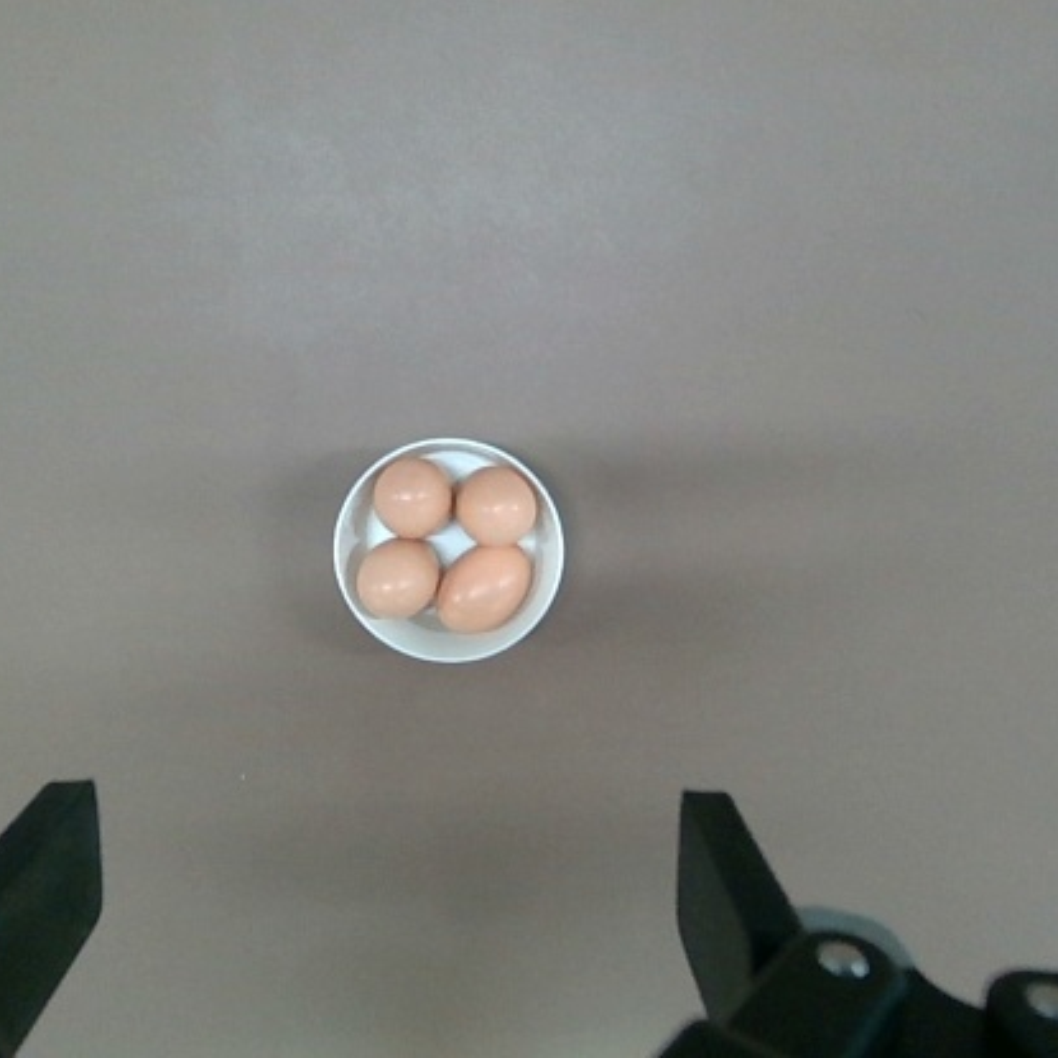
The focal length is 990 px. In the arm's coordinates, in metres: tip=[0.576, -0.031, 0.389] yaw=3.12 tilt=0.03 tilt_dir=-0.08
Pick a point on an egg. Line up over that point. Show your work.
Egg: pixel (488, 585)
Where the gripper would land: (456, 487)
Gap right in the image ≈ 0.016 m
Gap up in the image ≈ -0.050 m
Image right, in the arm's axes = (cos(yaw), sin(yaw)) = (cos(3.12), sin(3.12)) = (-1.000, 0.022)
Image up, in the arm's axes = (-sin(yaw), cos(yaw)) = (-0.022, -1.000)
Move = gap right * image right + gap up * image up = 0.016 * (-1.000, 0.022) + (-0.050) * (-0.022, -1.000) = (-0.015, 0.050) m
New position = tip + move = (0.576, -0.031) + (-0.015, 0.050) = (0.561, 0.019) m
Length of the move = sqrt((-0.015)^2 + 0.050^2) = 0.052 m
Lined up before the move (within 0.02 m)? 0.052 >= 0.02, so no
